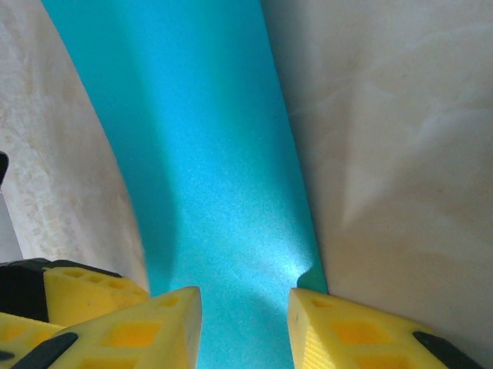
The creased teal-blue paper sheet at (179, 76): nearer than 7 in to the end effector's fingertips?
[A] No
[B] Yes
[B] Yes
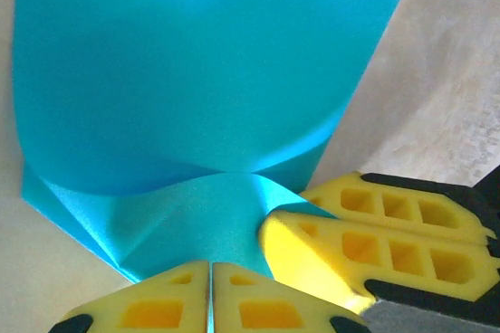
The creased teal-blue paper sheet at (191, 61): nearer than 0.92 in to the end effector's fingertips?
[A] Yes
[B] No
[B] No
